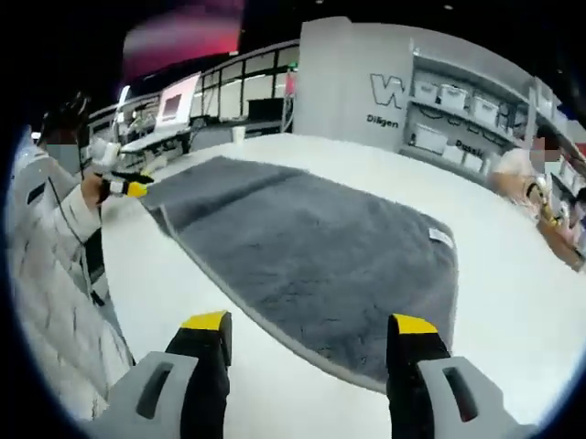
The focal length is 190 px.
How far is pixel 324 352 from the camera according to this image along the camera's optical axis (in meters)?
0.134

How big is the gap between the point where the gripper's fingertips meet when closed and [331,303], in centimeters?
5.7

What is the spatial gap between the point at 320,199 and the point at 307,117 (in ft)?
9.258

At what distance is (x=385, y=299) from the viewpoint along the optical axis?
180mm

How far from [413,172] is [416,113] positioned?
81.52 inches

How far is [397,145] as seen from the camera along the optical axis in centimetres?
224.4

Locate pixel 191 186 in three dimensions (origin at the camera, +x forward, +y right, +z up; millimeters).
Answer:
(408, -270, 98)

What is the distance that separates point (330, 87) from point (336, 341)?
303.5 centimetres

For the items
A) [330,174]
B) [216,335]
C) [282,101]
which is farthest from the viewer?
[282,101]

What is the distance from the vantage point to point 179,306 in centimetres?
15.8

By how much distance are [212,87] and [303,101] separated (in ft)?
11.766

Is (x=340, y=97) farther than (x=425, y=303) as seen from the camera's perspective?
Yes

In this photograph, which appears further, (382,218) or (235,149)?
(235,149)

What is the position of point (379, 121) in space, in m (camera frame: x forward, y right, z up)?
(2.237, 1.057, 1.455)

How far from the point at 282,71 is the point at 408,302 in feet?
14.208

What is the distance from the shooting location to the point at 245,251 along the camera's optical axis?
23.6 cm

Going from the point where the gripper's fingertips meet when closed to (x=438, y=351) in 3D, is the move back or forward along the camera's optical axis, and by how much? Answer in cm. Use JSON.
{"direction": "back", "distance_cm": 7.1}

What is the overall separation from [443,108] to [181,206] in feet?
7.302

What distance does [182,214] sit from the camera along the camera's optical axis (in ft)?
0.867

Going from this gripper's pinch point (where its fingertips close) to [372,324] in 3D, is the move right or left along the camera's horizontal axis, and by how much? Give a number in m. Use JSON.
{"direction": "right", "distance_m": 0.053}

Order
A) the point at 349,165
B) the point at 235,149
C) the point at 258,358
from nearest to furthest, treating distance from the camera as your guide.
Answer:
the point at 258,358 → the point at 349,165 → the point at 235,149

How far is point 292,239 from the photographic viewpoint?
0.857 ft

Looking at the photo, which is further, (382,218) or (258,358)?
(382,218)

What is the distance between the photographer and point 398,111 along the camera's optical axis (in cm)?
201.5

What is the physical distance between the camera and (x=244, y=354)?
0.427 ft

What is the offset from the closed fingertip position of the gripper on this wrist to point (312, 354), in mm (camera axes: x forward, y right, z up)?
(6, -3, -50)

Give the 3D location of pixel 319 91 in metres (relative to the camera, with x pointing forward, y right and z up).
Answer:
(2.376, 0.241, 2.012)
